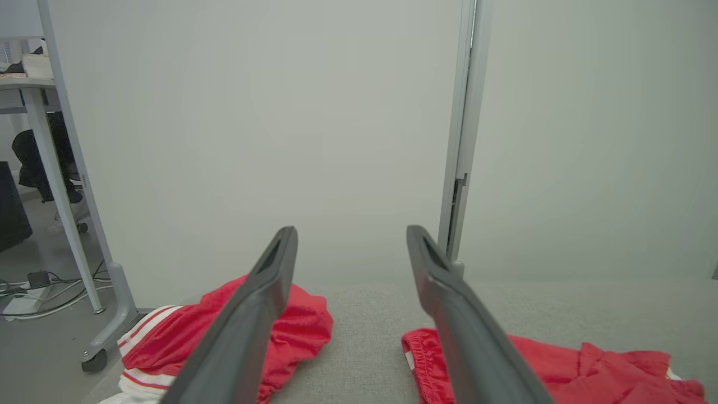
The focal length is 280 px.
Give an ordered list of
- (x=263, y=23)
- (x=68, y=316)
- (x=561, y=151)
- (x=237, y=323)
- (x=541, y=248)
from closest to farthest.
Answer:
(x=237, y=323) → (x=263, y=23) → (x=561, y=151) → (x=541, y=248) → (x=68, y=316)

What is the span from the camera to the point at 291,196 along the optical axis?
733 mm

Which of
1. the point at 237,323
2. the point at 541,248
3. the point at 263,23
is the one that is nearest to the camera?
the point at 237,323

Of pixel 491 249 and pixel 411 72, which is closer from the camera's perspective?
pixel 411 72

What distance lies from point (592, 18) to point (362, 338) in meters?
0.872

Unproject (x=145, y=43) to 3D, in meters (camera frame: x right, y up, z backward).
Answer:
(-0.489, 0.392, -0.603)

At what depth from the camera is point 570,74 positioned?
0.652 metres

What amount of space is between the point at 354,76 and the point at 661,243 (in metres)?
1.058

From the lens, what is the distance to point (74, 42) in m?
0.593

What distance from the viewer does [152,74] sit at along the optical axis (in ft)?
2.051

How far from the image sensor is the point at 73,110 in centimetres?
64.1

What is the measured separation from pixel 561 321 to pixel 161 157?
2.938ft

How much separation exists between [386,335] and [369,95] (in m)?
0.538

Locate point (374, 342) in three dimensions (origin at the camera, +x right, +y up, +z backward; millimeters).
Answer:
(20, -158, -337)

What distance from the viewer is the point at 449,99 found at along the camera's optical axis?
669 mm

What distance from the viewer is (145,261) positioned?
0.783 m

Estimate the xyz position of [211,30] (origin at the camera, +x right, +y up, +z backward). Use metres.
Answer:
(-0.331, 0.415, -0.600)

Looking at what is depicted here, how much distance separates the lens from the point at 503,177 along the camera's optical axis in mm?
732

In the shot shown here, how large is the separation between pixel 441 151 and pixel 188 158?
64.8 cm

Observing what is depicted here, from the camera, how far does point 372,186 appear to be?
0.732m

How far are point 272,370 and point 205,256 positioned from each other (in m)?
0.640

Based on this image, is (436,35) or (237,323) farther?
(436,35)

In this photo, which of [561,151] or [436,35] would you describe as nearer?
[436,35]
